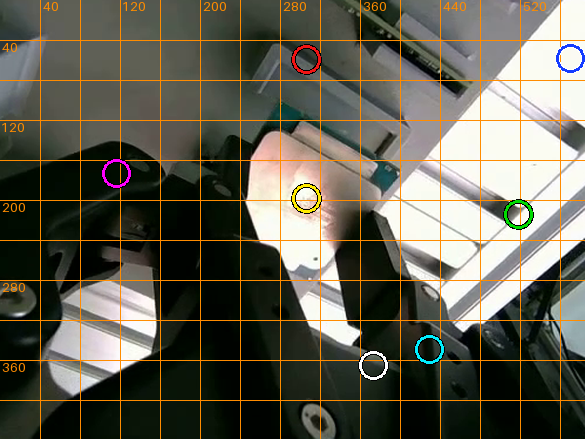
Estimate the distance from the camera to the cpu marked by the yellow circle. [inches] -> 5.7in
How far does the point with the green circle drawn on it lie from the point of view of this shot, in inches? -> 8.3in
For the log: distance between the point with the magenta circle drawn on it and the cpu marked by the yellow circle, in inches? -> 2.5in
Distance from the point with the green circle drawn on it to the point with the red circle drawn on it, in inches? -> 4.8in
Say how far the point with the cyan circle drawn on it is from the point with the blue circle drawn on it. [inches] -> 5.4in
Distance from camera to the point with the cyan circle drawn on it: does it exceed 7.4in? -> no
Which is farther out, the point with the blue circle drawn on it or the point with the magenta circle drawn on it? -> the point with the blue circle drawn on it
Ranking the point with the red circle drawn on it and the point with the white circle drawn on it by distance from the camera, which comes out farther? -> the point with the red circle drawn on it
